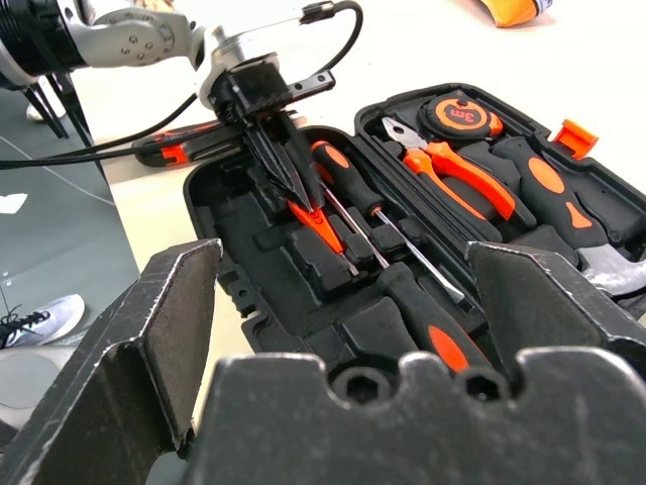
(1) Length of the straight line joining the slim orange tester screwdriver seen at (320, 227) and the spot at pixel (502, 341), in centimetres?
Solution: 18.5 centimetres
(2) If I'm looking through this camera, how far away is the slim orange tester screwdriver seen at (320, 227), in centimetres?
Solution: 26.6 centimetres
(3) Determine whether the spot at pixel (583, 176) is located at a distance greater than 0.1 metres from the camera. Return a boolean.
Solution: True
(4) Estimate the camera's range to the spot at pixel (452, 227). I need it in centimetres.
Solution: 26.0 centimetres
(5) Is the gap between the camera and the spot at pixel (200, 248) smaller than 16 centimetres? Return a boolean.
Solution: True
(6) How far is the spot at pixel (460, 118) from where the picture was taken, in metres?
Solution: 0.337 metres
